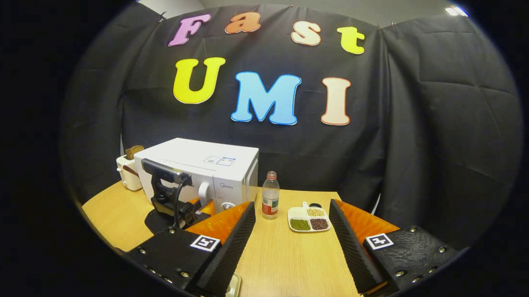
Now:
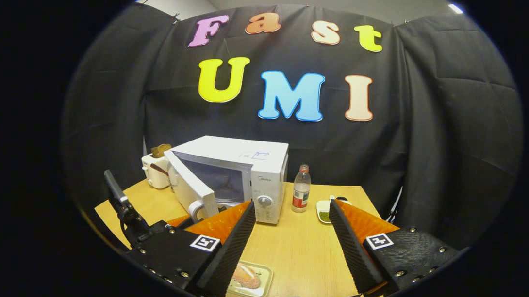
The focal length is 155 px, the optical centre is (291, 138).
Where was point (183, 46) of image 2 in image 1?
[163, 45]
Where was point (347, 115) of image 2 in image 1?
[323, 118]
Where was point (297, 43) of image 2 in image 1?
[276, 44]
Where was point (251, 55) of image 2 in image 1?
[227, 56]
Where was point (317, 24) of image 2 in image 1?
[298, 24]
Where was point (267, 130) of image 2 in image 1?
[240, 133]
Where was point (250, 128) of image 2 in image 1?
[222, 131]
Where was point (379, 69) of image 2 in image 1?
[359, 72]
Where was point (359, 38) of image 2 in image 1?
[341, 39]
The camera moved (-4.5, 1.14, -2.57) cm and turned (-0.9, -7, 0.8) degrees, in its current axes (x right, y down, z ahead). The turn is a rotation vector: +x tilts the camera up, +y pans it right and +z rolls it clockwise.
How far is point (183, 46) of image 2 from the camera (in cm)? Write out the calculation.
Match in image 1: (163, 45)
Lens distortion: too large to triangulate
Depth ~ 70.2 cm
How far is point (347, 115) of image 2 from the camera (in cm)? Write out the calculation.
Match in image 1: (323, 118)
Lens distortion: too large to triangulate
Depth ~ 80.2 cm
